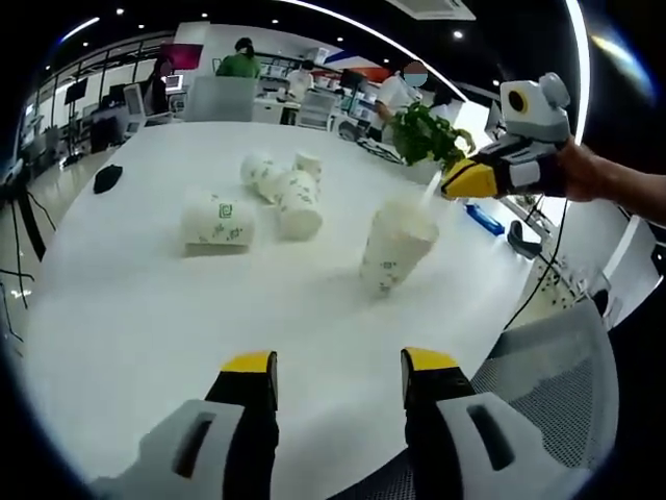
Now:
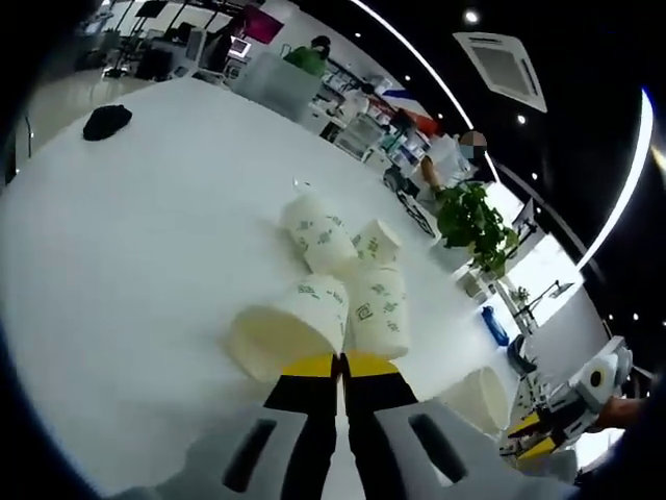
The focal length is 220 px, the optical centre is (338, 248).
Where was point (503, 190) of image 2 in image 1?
[473, 105]
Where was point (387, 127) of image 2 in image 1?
[341, 90]
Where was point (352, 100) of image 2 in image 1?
[297, 80]
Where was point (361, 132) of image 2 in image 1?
[318, 105]
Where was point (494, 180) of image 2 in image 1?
[462, 100]
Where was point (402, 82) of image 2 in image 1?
[337, 45]
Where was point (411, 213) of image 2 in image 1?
[373, 151]
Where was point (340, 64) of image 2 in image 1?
[272, 53]
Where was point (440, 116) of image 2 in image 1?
[386, 60]
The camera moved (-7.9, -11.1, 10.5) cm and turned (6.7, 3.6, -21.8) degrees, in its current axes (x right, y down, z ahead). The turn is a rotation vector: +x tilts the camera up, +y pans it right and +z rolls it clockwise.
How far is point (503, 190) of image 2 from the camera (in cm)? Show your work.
Match in image 1: (473, 105)
Lens distortion: too large to triangulate
Estimated depth: about 446.7 cm
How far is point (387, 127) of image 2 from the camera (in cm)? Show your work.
Match in image 1: (341, 90)
Lens distortion: too large to triangulate
Estimated depth: about 397.8 cm
